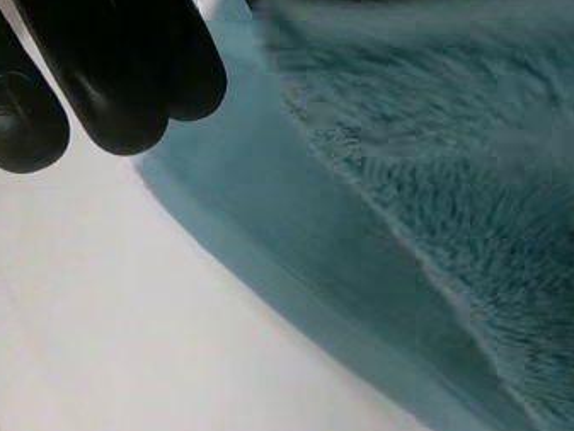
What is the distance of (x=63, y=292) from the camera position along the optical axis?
42.6cm

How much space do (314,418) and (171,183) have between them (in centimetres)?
15.9

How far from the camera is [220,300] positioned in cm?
32.5

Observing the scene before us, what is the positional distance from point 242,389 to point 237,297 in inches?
1.65

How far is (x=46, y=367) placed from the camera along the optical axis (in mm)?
416

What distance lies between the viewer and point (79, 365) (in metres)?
0.392

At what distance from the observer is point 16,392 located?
437mm

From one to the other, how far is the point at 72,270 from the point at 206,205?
132 mm

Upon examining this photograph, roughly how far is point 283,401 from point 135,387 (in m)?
0.101

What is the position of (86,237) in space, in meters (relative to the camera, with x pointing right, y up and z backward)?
(-0.131, -0.015, -0.426)

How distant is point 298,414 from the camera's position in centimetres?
28.1

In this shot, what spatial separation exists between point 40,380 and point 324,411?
22.7 cm

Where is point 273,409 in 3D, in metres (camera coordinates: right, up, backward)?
(-0.007, -0.081, -0.289)

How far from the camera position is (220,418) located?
0.307 meters

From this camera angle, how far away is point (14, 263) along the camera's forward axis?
492 millimetres

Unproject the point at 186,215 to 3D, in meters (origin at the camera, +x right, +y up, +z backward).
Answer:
(-0.055, 0.000, -0.359)

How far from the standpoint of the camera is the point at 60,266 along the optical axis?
0.440 m
